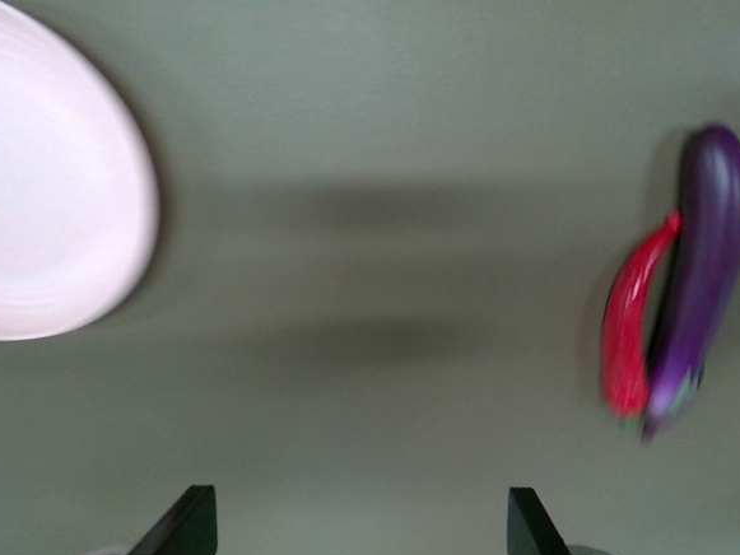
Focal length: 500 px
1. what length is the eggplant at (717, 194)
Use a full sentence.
The actual length of the eggplant at (717, 194) is close to 8.6 in.
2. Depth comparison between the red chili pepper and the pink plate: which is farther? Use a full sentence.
Depth comparison of the red chili pepper and the pink plate: the farther is the red chili pepper.
